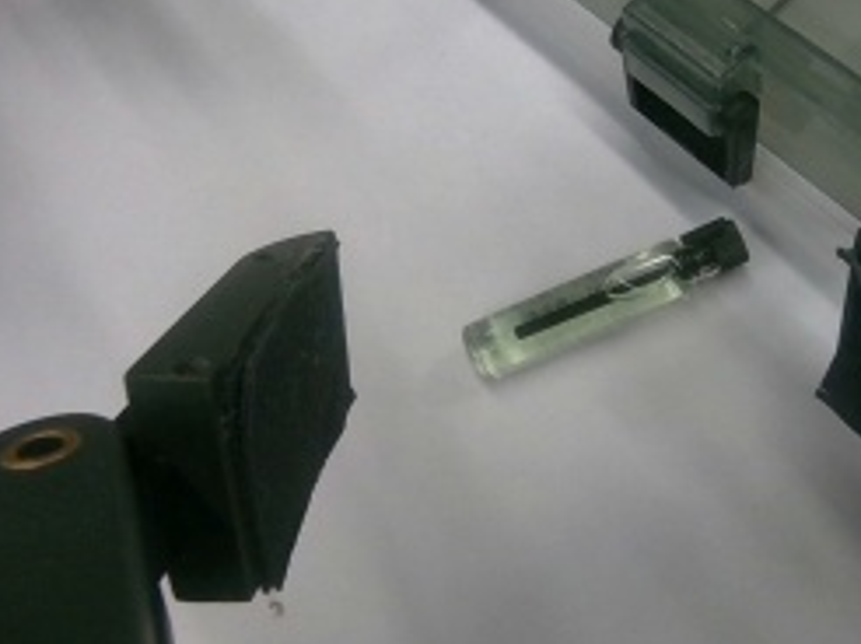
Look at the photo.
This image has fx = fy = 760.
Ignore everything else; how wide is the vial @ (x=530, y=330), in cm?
1.0 cm
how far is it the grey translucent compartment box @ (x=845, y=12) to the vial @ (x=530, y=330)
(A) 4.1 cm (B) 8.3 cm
(B)
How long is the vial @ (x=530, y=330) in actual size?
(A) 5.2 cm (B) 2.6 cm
(A)
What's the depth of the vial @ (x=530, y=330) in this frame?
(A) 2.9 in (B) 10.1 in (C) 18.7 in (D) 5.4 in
(D)
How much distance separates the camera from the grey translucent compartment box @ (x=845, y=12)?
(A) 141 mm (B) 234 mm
(A)
